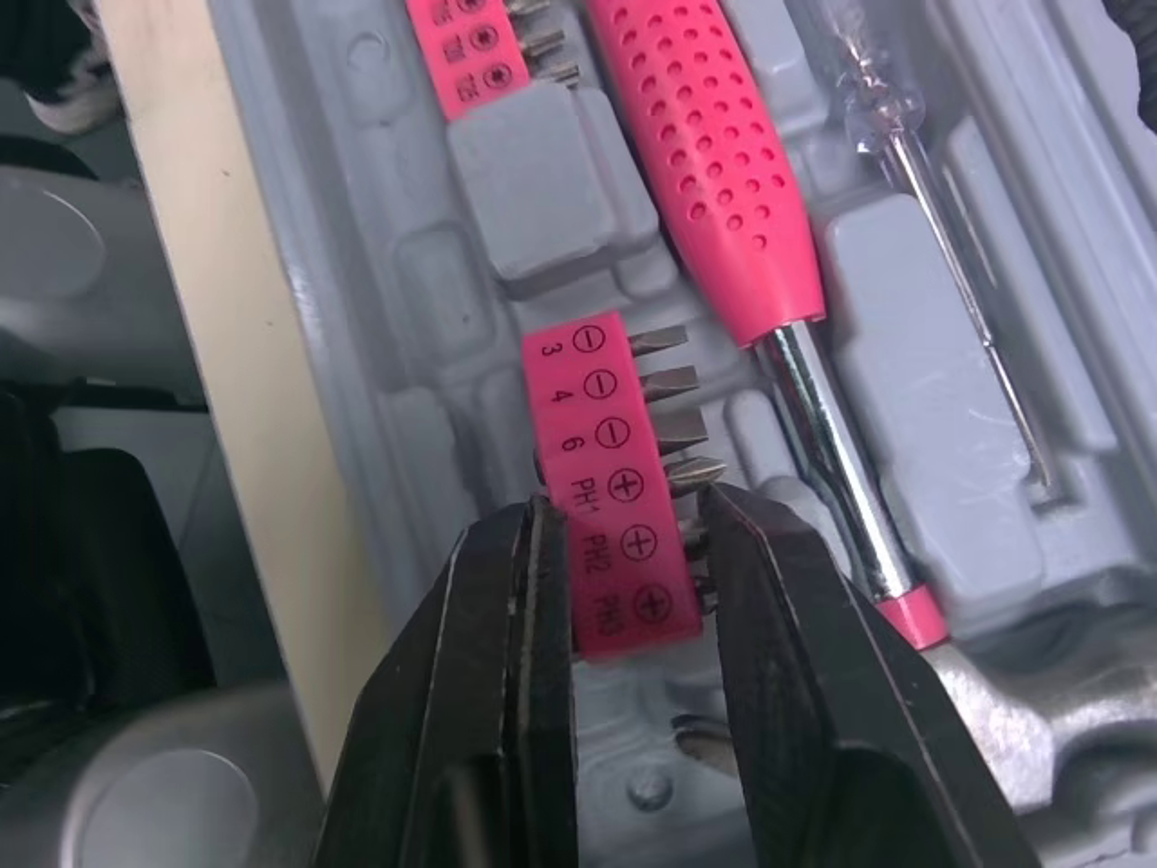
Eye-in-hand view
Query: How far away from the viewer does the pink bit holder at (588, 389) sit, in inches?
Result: 4.0 in.
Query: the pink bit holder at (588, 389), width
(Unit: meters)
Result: 0.016 m.
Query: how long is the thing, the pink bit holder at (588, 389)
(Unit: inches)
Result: 1.9 in.
